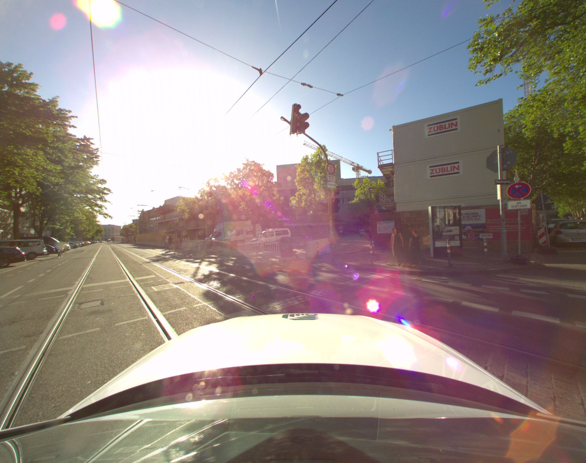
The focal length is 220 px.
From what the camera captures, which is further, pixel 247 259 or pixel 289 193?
pixel 289 193

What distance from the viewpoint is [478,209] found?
1232 centimetres

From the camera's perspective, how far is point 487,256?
9.74 metres

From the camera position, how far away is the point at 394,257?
29.4ft

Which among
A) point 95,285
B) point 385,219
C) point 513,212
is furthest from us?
point 385,219

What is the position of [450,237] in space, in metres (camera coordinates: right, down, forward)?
(6.99, 0.34, 10.01)

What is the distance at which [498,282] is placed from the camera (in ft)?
18.9

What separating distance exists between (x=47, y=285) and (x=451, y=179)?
69.8 ft

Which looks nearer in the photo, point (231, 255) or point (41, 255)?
point (231, 255)

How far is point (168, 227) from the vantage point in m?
60.9

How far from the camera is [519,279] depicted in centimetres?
591

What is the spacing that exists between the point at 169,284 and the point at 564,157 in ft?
174

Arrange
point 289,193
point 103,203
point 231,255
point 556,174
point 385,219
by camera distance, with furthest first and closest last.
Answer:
point 289,193 → point 556,174 → point 103,203 → point 231,255 → point 385,219

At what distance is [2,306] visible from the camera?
5.79 m

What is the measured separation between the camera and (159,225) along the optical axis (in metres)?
66.9

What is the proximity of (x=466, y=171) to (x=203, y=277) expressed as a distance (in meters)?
16.4

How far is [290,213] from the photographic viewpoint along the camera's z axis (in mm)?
65156

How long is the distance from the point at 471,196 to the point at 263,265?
13.6m

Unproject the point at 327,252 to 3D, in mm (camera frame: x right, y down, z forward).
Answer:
(1984, 1434, 14388)

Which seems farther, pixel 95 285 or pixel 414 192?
pixel 414 192

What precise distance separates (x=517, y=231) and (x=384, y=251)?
21.1ft

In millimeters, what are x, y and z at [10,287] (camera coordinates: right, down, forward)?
(-11298, 2213, 8652)

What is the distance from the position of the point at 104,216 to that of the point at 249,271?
46.8 metres
